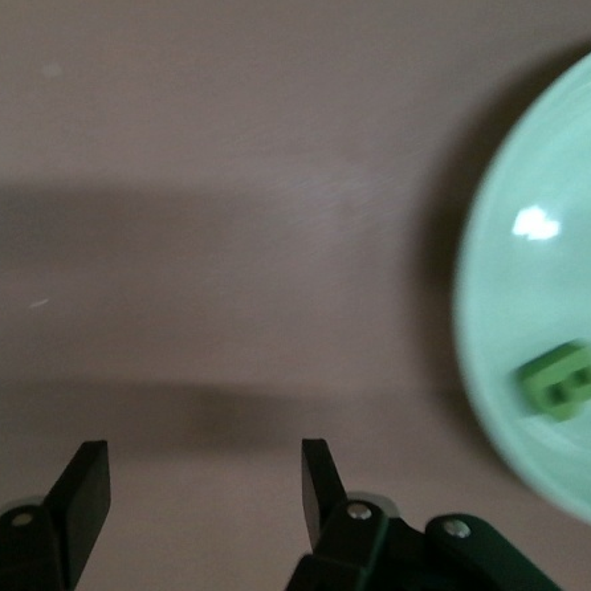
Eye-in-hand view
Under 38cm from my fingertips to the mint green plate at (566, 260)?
yep
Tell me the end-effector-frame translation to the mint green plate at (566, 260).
right: 14.1cm, up: 6.1cm and forward: 4.2cm
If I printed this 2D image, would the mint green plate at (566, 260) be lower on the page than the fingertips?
nope
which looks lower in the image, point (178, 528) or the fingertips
point (178, 528)
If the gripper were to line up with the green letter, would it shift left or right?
right
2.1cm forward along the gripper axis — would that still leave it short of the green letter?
yep
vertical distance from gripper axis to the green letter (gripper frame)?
up: 1.4cm
